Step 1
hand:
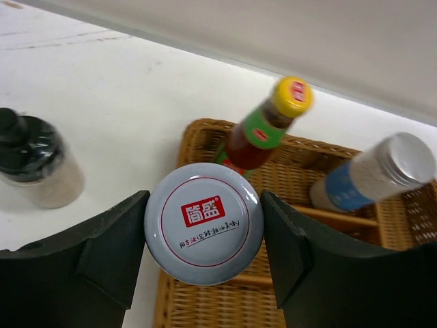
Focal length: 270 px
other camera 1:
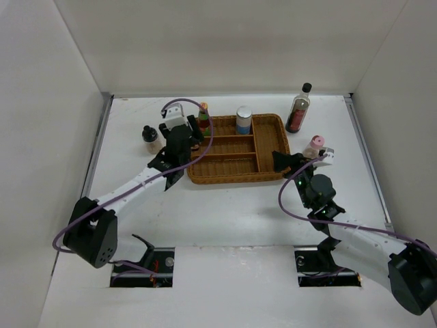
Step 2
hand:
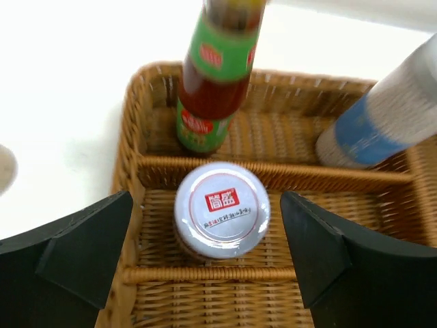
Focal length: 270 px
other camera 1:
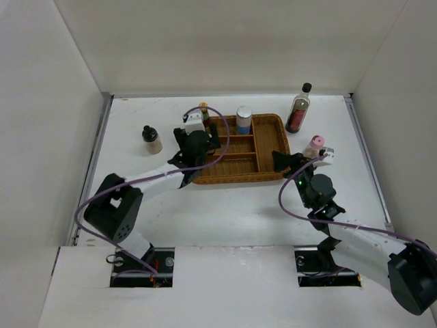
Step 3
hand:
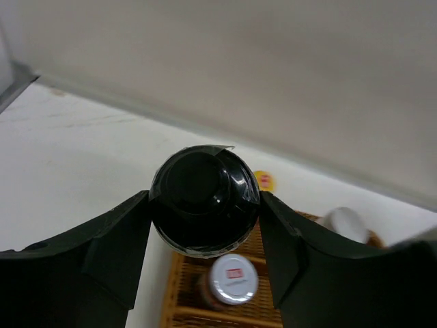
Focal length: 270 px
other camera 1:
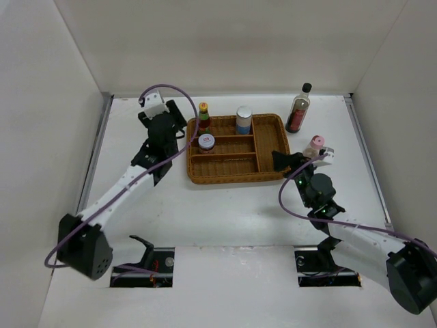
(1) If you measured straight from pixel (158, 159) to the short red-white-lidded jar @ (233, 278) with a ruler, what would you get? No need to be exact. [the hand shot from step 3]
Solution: The distance is about 11 inches.
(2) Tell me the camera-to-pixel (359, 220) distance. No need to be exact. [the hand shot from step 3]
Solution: Depth: 15 inches.
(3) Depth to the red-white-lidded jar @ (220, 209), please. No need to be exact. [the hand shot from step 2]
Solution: I'd estimate 7 inches.
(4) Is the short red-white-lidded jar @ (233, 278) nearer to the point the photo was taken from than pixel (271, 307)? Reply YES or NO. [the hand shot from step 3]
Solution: YES
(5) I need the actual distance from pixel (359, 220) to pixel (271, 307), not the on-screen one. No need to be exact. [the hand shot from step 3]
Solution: roughly 8 inches
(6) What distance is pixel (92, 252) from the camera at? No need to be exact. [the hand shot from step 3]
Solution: About 3 inches.
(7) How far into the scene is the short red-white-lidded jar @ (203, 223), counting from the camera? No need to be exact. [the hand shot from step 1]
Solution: That's 5 inches.
